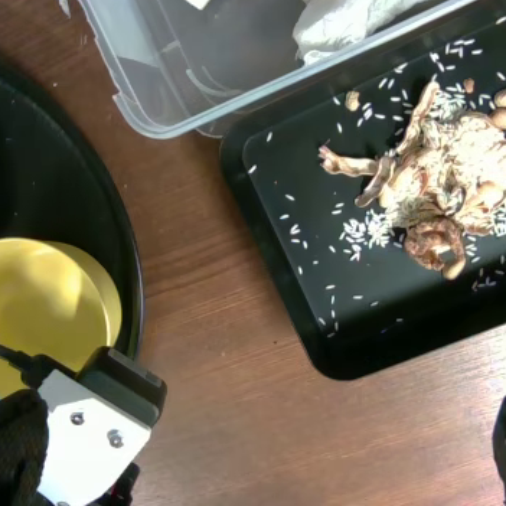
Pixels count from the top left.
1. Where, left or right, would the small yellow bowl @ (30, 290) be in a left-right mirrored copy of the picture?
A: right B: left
A: right
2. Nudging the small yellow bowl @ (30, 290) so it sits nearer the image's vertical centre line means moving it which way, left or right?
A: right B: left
A: right
